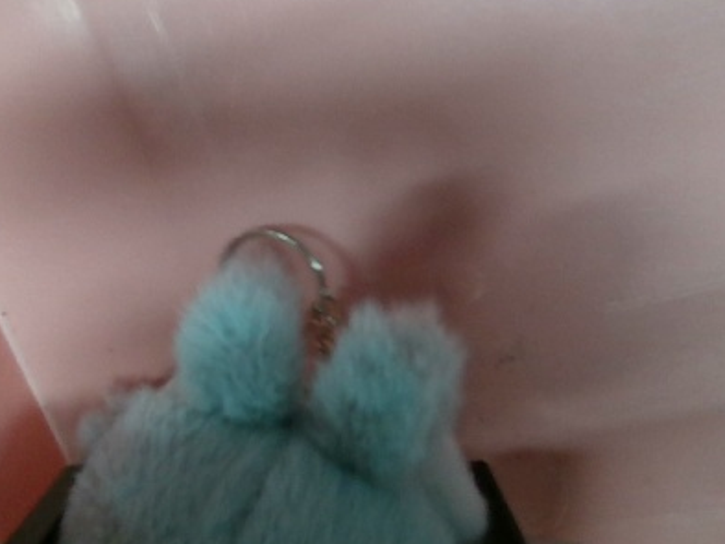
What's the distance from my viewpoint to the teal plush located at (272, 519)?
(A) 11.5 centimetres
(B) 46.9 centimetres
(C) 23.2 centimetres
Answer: (A) 11.5 centimetres
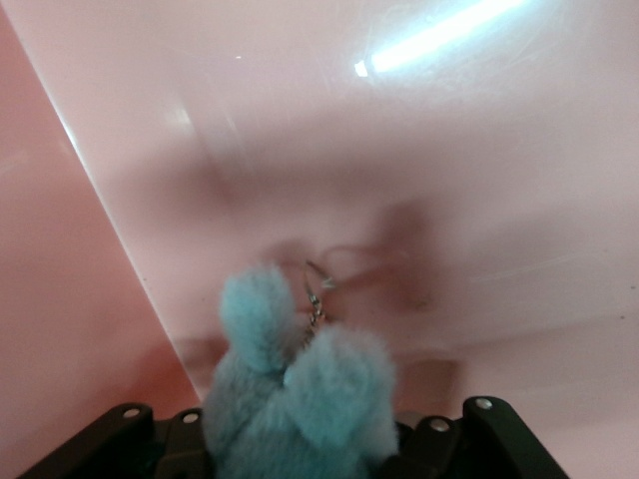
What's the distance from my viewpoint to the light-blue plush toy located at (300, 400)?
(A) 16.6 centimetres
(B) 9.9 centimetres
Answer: (B) 9.9 centimetres
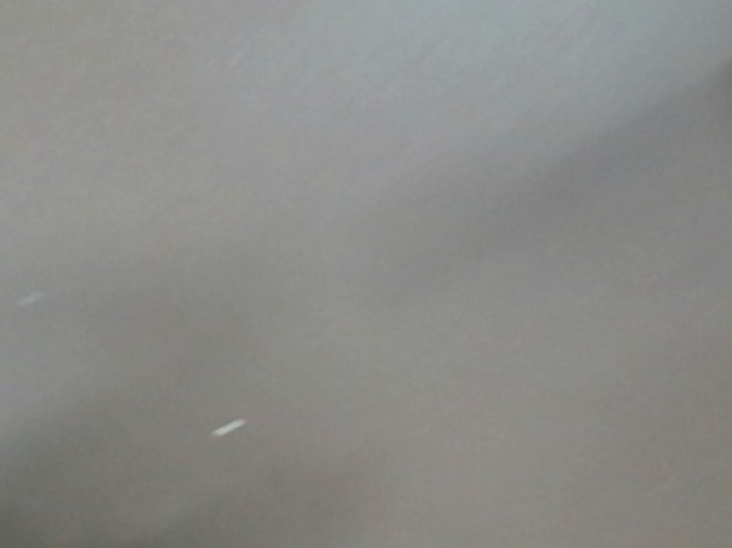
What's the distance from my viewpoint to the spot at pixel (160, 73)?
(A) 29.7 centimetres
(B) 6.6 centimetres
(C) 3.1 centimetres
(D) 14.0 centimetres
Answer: (A) 29.7 centimetres
